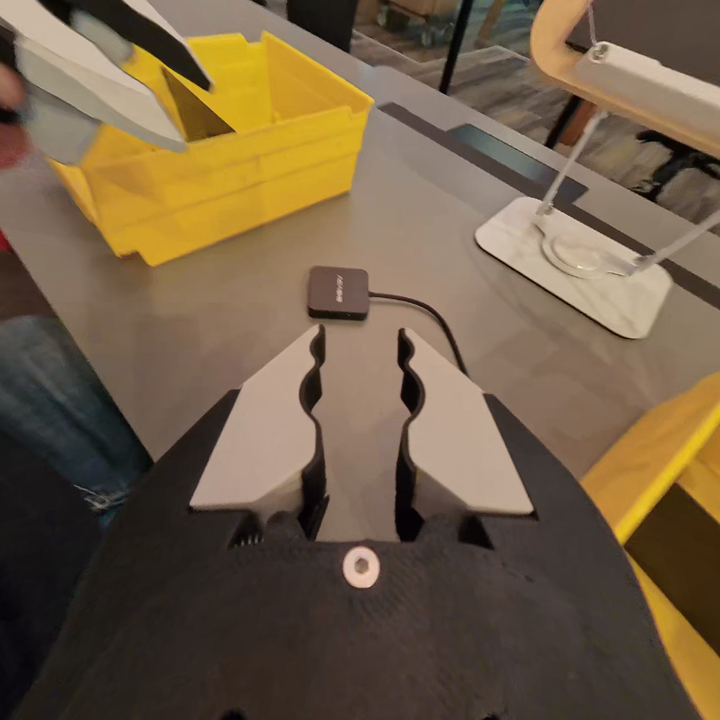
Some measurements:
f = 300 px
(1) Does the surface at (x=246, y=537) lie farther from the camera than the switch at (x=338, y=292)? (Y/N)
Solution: N
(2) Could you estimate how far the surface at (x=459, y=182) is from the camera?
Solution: 46.1 cm
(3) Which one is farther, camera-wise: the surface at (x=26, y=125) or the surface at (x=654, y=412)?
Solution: the surface at (x=654, y=412)
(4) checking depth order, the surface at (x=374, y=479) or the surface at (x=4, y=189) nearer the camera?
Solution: the surface at (x=374, y=479)
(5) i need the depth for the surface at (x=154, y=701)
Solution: 3.7 cm
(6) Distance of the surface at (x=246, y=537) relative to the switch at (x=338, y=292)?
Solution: 26.2 cm
